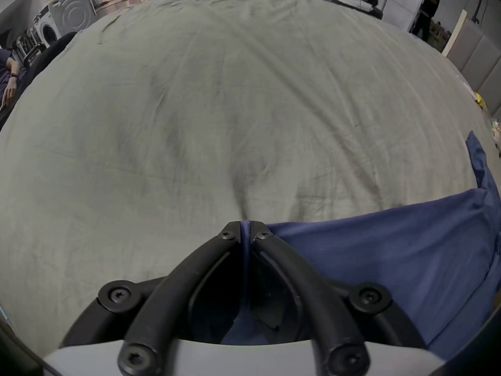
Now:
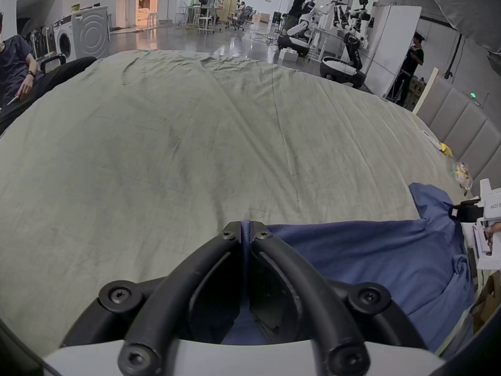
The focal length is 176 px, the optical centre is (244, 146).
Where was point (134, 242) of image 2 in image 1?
[113, 274]
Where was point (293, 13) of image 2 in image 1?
out of view
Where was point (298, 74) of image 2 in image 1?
[316, 0]
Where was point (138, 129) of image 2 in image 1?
[109, 90]
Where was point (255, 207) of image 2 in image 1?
[307, 192]
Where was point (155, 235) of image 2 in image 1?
[140, 263]
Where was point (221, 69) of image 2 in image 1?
[221, 1]
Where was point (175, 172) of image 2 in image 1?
[159, 144]
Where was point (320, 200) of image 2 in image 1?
[396, 166]
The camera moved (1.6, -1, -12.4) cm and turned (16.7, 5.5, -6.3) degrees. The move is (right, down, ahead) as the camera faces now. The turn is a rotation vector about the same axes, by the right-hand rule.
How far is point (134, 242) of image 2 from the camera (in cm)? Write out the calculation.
Same point in image 1: (113, 274)
Lens distortion: too large to triangulate
Depth by eye ≈ 17.1 cm
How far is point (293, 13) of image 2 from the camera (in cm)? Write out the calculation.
Same point in image 1: out of view, so can't triangulate
Depth by eye ≈ 316.9 cm
